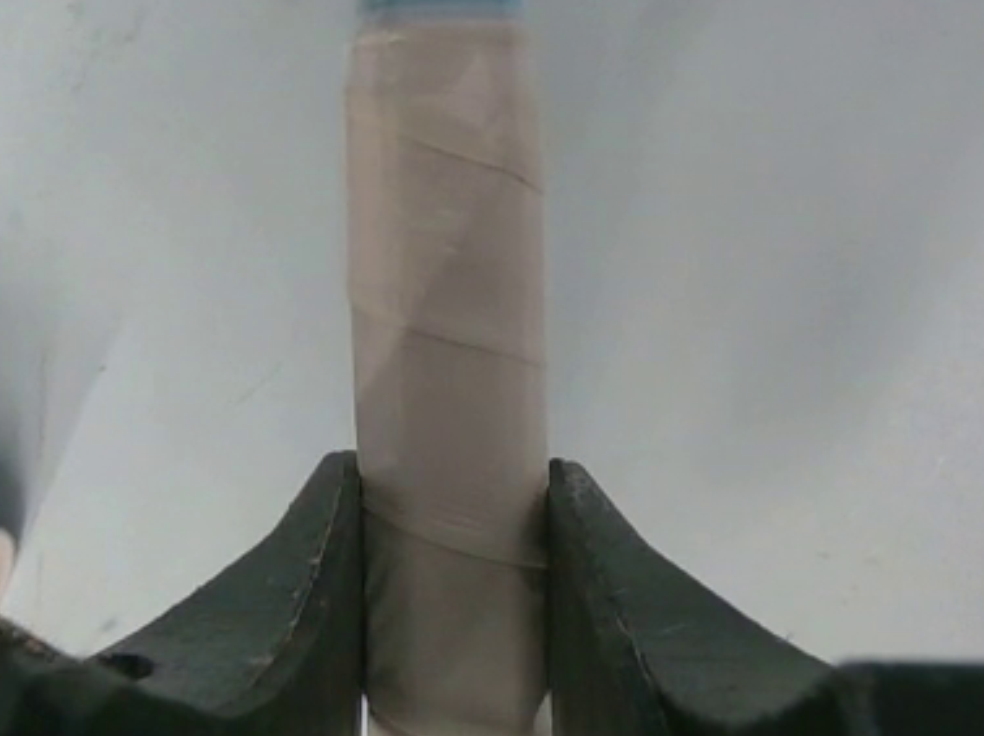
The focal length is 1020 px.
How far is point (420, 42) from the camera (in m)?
0.121
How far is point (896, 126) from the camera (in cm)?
19.9
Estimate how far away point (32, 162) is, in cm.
24.1
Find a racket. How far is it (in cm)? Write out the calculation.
Position in the image: (446, 204)
Edge pixels: (354, 363), (541, 360)
Apparent size = √((541 - 354)² + (363 - 360)²) = 187 px
Actual size ≈ 2.4 cm
Distance = focal length · actual size / apparent size = 1020 · 2.4 / 187 = 13.1 cm
